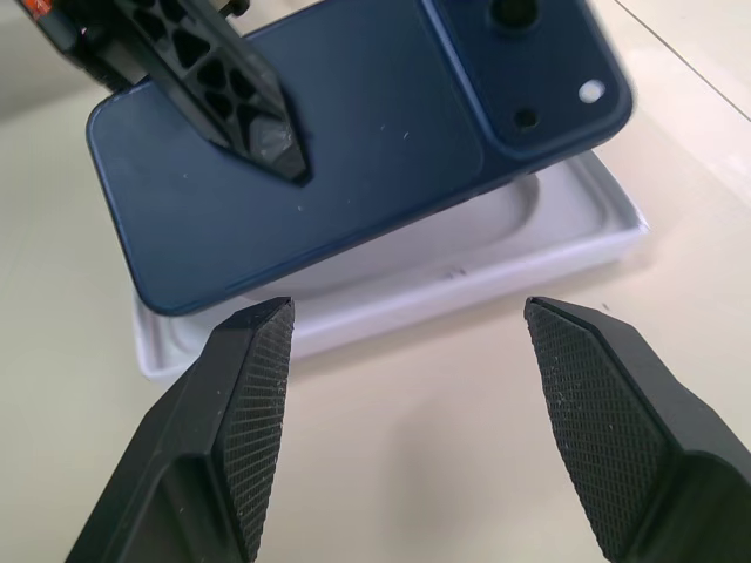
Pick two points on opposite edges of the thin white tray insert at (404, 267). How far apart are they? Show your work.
Real size ≈ 19.3 cm
Edge pixels: (136, 349), (628, 199)
Size in the image = √((628 - 136)² + (349 - 199)²) = 514 px
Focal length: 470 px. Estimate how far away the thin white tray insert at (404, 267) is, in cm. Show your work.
Depth = focal length × real size / size in the image = 470 × 19.3 / 514 = 17.6 cm
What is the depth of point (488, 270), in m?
0.171
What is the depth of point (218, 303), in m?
0.133
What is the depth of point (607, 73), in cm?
11.7
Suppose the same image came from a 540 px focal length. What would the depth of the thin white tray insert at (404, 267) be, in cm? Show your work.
Depth = focal length × real size / size in the image = 540 × 19.3 / 514 = 20.3 cm
